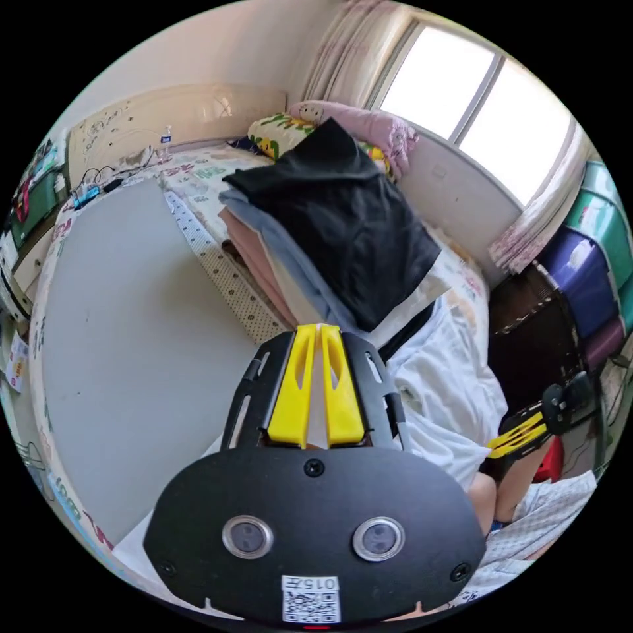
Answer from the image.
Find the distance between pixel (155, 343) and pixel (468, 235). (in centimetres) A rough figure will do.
164 centimetres
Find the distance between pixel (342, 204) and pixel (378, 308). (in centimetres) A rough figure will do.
18 centimetres
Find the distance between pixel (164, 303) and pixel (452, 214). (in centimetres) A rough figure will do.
158 centimetres
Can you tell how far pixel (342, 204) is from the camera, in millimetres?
272 millimetres
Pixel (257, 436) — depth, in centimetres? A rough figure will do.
6 centimetres
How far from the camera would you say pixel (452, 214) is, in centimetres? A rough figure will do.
98 centimetres
